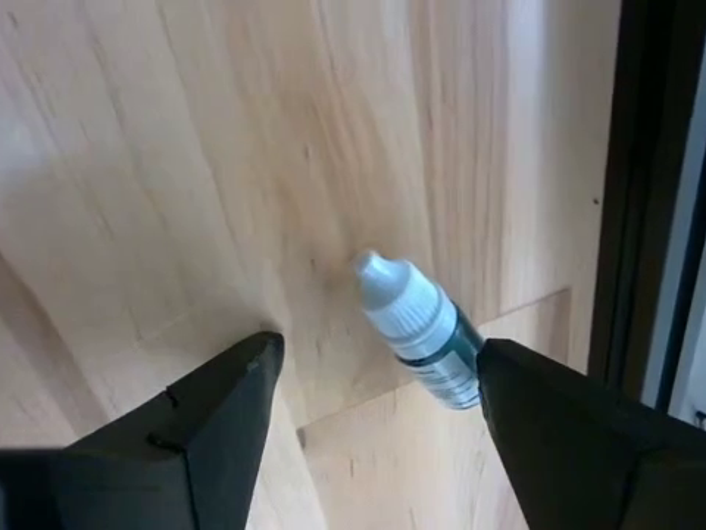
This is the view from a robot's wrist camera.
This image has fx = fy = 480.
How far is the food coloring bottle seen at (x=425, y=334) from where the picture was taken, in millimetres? 95 millimetres
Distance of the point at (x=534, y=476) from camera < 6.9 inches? yep
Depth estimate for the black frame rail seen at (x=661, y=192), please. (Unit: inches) 4.4 inches
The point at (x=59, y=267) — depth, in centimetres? 7.9 centimetres
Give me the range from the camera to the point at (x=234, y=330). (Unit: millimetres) 96 millimetres
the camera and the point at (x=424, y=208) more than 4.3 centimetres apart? yep
